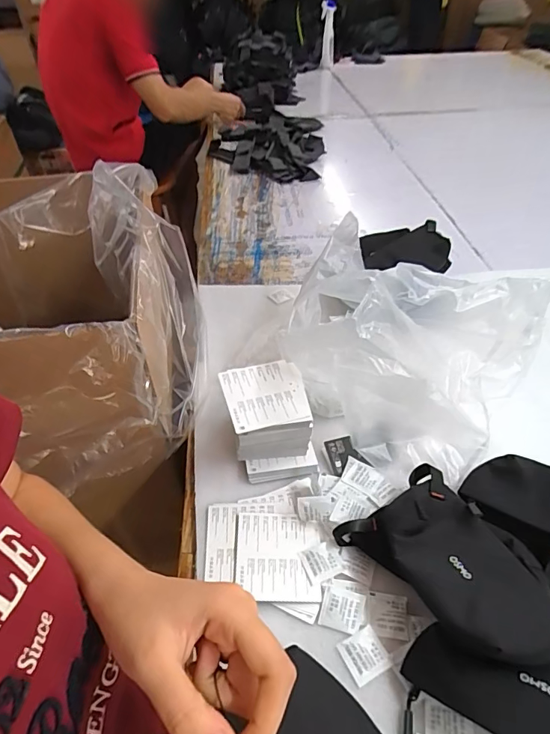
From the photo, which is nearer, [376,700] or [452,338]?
[376,700]

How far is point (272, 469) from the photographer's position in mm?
535

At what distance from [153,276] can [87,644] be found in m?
0.453

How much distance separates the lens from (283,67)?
2151 millimetres

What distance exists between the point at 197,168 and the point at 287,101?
49.8 centimetres

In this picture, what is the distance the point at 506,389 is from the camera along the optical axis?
576 millimetres

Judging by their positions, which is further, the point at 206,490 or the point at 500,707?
the point at 206,490

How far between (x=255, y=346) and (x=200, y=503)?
0.880ft

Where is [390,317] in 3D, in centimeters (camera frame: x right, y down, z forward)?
(13.5, -5.4, 52.2)

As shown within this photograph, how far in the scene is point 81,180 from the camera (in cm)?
82.5

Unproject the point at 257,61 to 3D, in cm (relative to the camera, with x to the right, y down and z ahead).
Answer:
(-8.4, -138.0, 215.0)

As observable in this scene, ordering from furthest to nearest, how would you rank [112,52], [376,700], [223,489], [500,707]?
1. [112,52]
2. [223,489]
3. [376,700]
4. [500,707]

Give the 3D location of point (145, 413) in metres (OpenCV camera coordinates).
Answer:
(-0.156, 0.059, 0.511)

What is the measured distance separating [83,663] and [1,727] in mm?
51

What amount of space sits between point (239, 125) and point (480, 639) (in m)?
1.722

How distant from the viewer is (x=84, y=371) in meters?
0.488

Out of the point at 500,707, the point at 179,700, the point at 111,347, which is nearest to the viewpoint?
the point at 179,700

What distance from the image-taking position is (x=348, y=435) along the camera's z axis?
568 mm

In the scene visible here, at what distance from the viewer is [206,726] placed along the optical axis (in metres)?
0.170

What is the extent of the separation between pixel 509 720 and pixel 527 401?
0.443 m

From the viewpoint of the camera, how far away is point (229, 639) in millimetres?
202

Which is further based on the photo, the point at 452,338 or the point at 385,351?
the point at 452,338

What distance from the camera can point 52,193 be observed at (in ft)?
2.526
